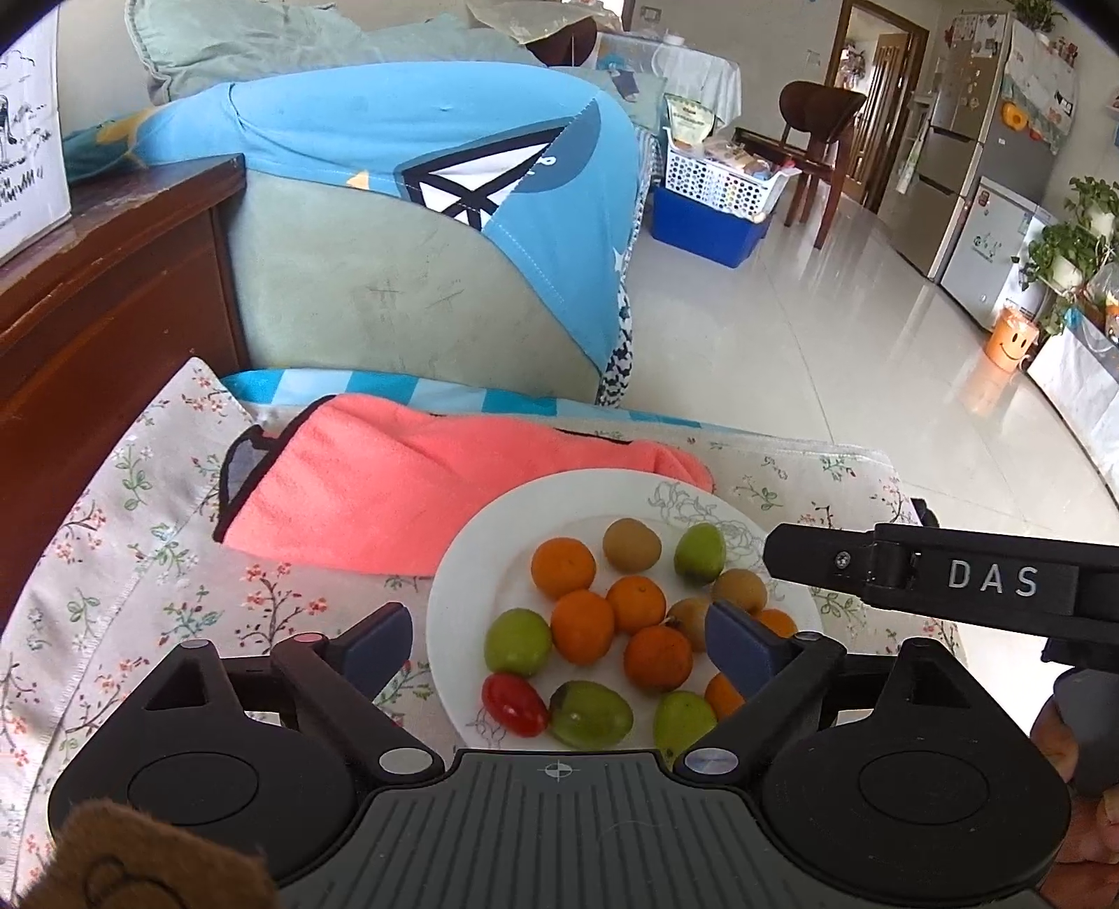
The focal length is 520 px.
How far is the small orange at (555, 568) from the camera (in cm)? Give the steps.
Real size ≈ 3.2 cm
Opposite edges: (532, 577), (592, 555)
Apparent size = √((592 - 532)² + (577 - 555)²) = 64 px
Distance = focal length · real size / apparent size = 520 · 3.2 / 64 = 26.0 cm
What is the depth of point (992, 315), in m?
1.787
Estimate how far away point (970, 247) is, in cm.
189.7
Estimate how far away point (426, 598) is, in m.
0.260
